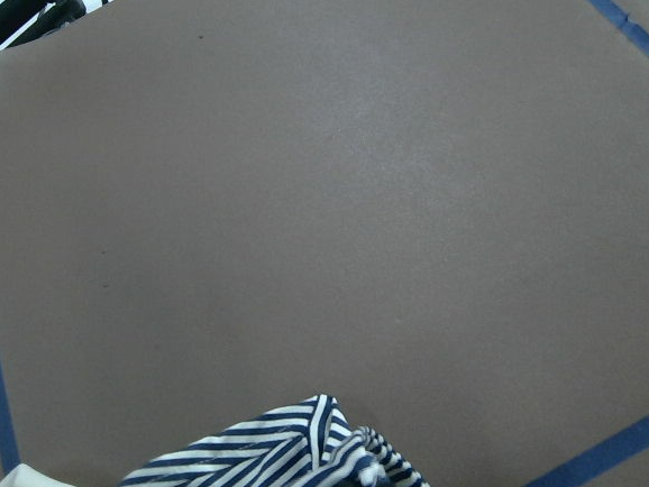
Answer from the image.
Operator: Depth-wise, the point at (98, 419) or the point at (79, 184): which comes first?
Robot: point at (98, 419)
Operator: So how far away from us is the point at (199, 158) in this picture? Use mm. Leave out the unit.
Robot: 313
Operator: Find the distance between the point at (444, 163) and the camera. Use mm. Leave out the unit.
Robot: 279
